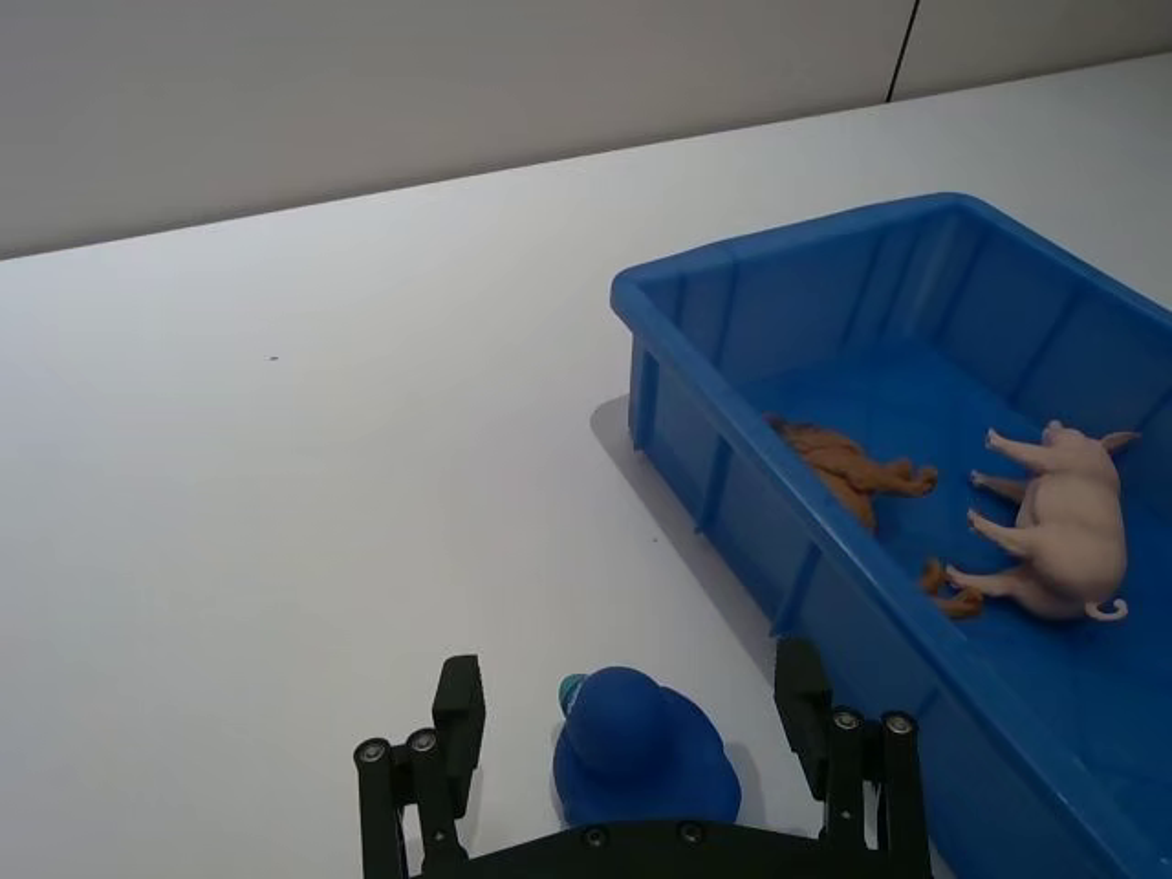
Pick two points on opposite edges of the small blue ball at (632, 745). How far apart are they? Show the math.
Actual size ≈ 4.3 cm
Endpoints: (556, 748), (722, 742)
Size in the image = √((722 − 556)² + (748 − 742)²) = 166 px
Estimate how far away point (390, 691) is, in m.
0.218
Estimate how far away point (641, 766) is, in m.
0.168
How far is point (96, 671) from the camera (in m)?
0.216
